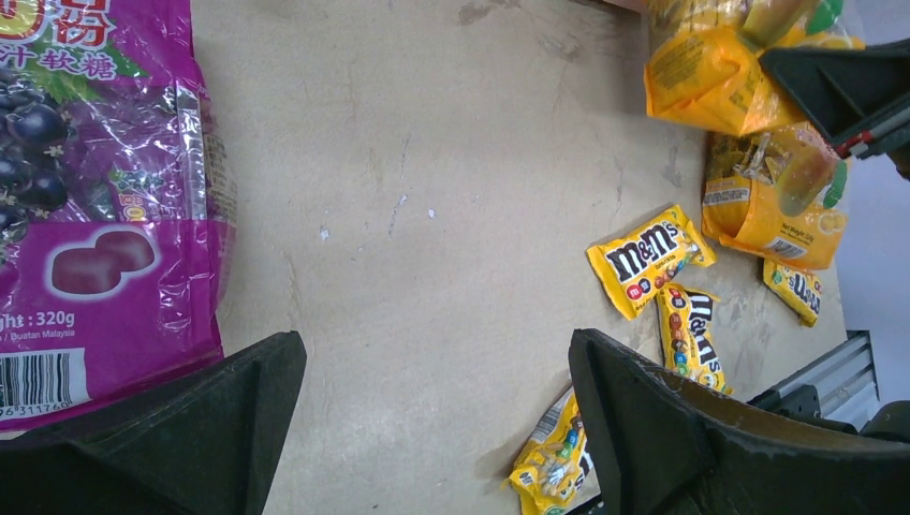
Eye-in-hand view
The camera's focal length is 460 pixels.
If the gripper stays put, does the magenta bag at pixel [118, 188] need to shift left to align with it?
No.

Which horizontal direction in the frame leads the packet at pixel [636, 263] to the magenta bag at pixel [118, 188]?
Left.

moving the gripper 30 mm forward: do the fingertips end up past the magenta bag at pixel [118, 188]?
No.

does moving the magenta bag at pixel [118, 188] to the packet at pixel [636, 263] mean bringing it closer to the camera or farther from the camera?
Farther.

